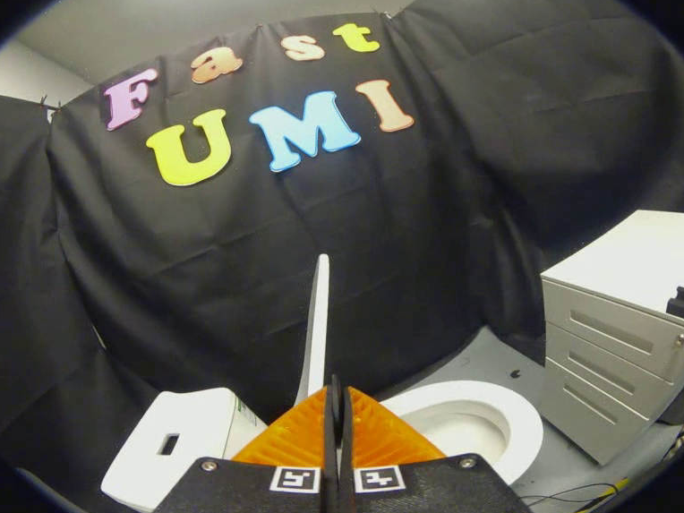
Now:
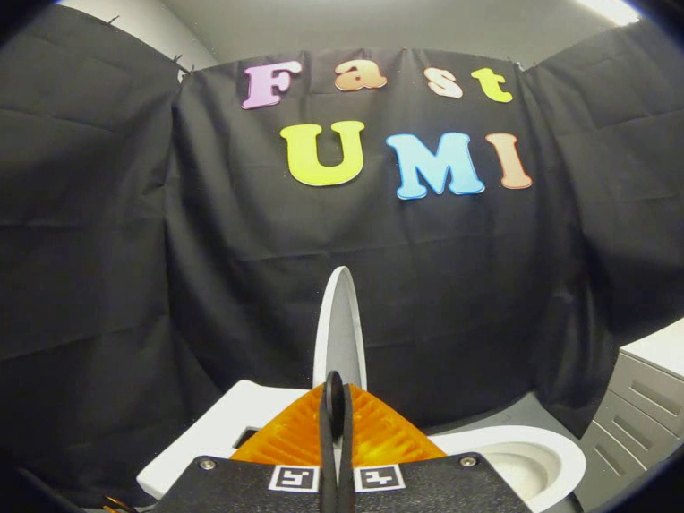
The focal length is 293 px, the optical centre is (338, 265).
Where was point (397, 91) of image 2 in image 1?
[254, 69]
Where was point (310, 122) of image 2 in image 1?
[172, 124]
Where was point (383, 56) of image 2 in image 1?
[238, 39]
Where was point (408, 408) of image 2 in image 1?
[361, 374]
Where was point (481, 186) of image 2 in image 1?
[356, 137]
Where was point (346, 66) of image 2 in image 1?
[201, 59]
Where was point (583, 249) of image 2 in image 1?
[486, 173]
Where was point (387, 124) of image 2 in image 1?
[248, 104]
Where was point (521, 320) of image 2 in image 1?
[444, 261]
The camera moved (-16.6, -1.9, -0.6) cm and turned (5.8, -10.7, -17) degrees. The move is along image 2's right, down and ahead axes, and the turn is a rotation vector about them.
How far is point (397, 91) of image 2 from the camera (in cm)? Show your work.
In image 1: (254, 69)
Lens distortion: too large to triangulate
Depth ≈ 103.5 cm
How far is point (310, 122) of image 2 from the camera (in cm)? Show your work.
In image 1: (172, 124)
Lens distortion: too large to triangulate
Depth ≈ 102.4 cm
